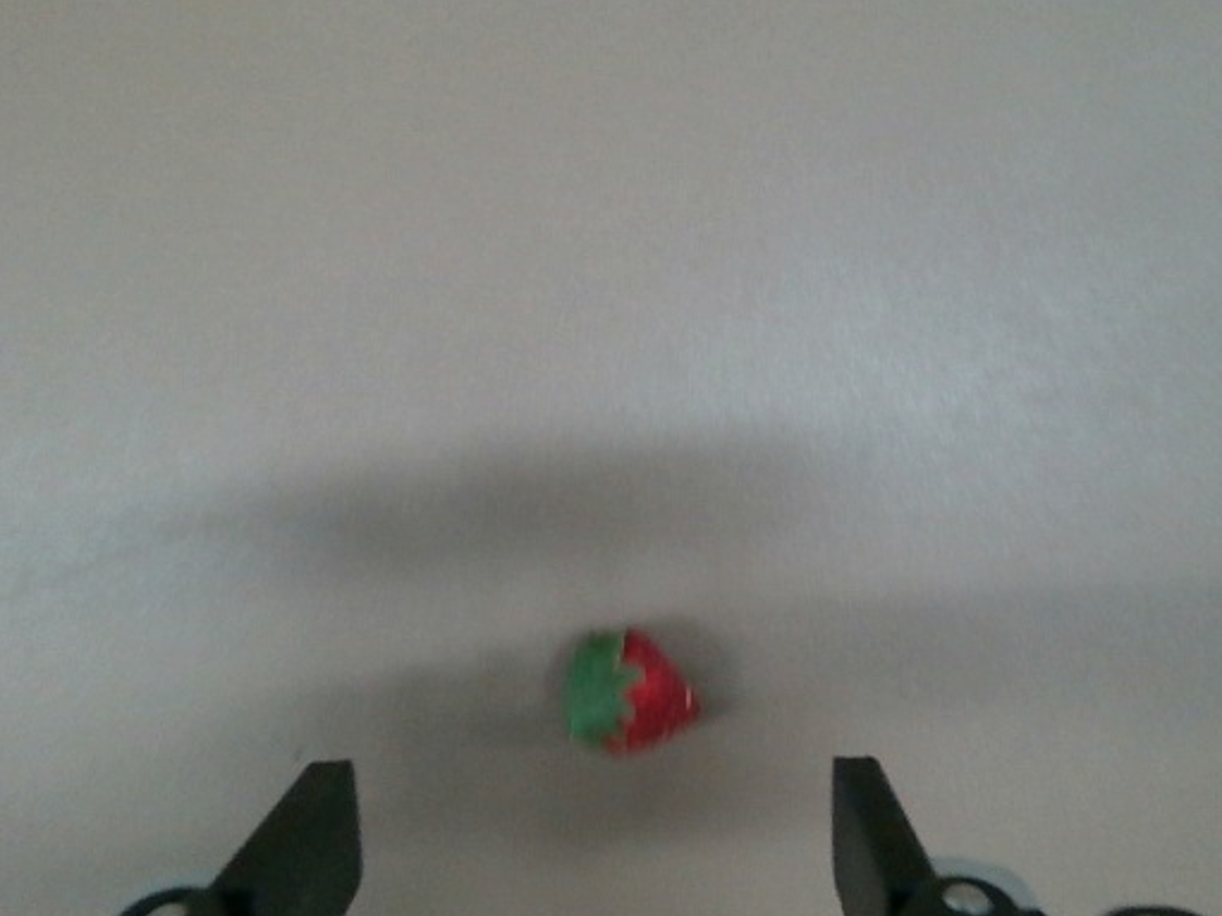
[request] How much is the width of the strawberry?
1: 0.02 meters
2: 0.04 meters
3: 0.08 meters
4: 0.17 meters
[reply] 2
[request] Give me the range from the camera to the strawberry.
1: 0.39 meters
2: 0.16 meters
3: 0.25 meters
[reply] 3
